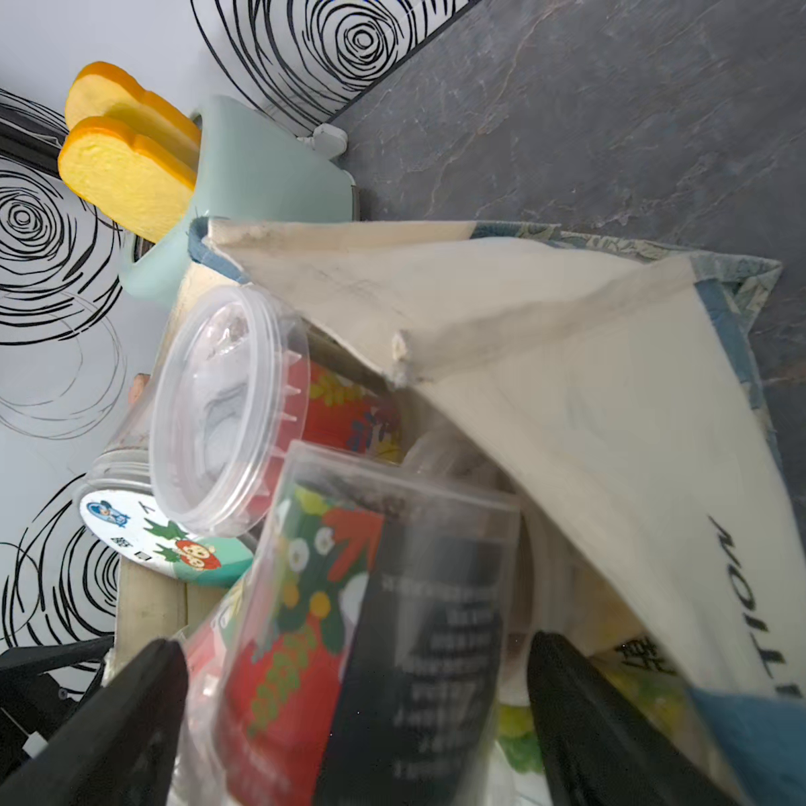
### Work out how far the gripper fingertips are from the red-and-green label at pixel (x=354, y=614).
Roughly 2.3 cm.

